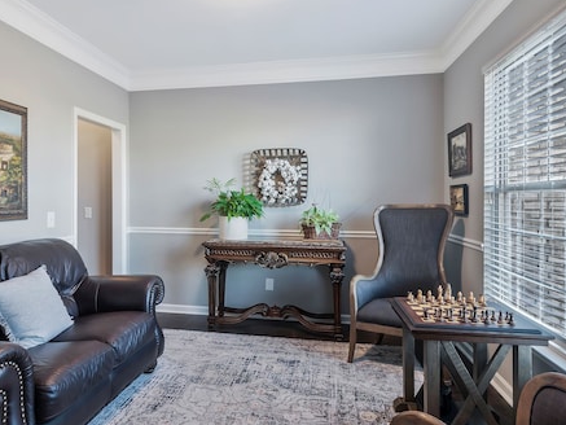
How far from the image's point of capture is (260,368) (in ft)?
9.02

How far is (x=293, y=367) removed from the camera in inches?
110

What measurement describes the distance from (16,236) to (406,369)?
8.99 ft

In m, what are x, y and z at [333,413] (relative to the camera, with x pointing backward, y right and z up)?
(-2.21, 0.28, -1.15)

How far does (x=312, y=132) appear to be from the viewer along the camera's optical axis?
385cm

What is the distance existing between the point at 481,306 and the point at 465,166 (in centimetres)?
143

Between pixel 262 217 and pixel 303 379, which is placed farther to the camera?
pixel 262 217

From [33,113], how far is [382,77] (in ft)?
10.2

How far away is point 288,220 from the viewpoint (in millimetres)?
3906

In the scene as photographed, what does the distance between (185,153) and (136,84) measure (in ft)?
3.07

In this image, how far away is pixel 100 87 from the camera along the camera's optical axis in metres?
3.49

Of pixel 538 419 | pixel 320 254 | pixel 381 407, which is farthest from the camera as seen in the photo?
pixel 320 254

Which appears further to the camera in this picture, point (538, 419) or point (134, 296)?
point (134, 296)

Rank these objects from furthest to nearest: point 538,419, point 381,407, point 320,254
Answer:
point 320,254, point 381,407, point 538,419

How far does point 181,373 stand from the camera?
261 centimetres

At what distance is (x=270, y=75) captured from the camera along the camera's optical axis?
12.5ft

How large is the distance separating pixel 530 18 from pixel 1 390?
311 centimetres

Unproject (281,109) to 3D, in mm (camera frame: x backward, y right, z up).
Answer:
(-3867, -30, 1062)

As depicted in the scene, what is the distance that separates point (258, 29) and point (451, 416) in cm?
296

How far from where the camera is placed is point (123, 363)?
2135 mm

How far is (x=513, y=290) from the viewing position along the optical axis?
2.43 metres

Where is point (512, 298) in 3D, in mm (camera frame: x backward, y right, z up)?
(-2446, 1376, -521)

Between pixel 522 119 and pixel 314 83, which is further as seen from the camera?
pixel 314 83
